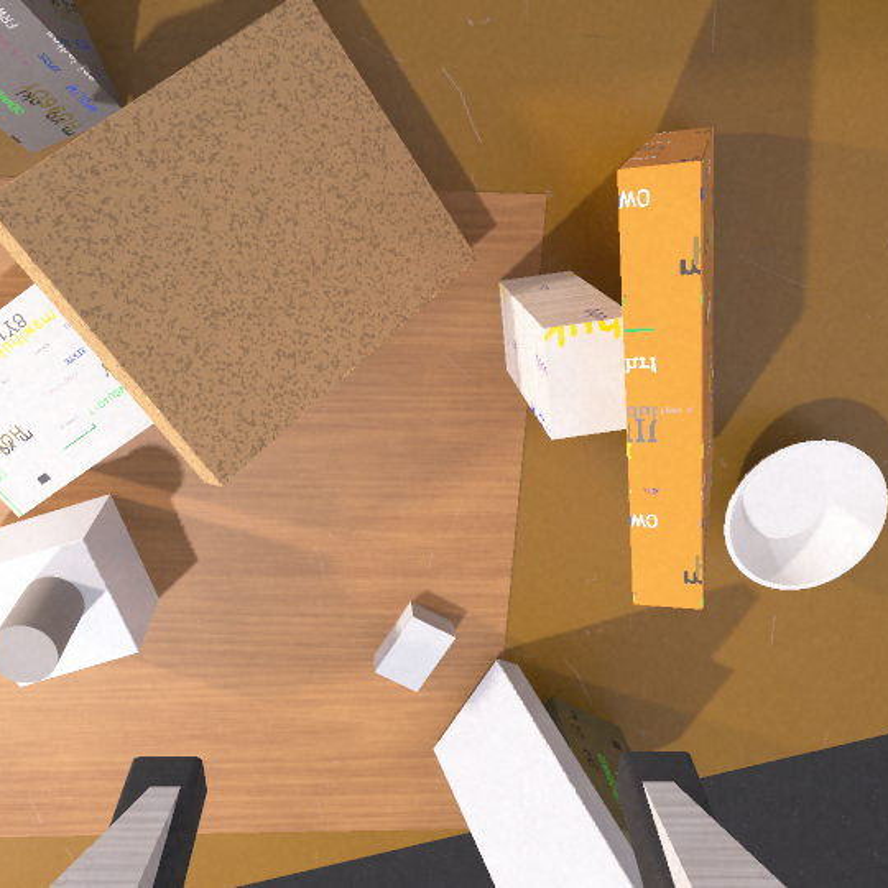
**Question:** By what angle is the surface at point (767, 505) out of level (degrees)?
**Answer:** approx. 0 deg

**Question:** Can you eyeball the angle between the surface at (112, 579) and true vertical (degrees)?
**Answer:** approx. 1 deg

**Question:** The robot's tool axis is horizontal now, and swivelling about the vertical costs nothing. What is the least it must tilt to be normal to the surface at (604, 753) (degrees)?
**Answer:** approx. 0 deg

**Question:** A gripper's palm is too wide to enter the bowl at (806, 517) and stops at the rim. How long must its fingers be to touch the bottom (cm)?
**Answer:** approx. 2.2 cm

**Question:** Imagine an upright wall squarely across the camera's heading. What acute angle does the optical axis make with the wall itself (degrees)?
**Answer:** approx. 22 deg

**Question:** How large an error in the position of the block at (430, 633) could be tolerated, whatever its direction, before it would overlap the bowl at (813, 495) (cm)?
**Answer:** approx. 14.1 cm

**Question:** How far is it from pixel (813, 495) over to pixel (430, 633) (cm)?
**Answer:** approx. 20.7 cm

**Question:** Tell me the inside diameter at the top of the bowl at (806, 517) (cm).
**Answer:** approx. 7.5 cm

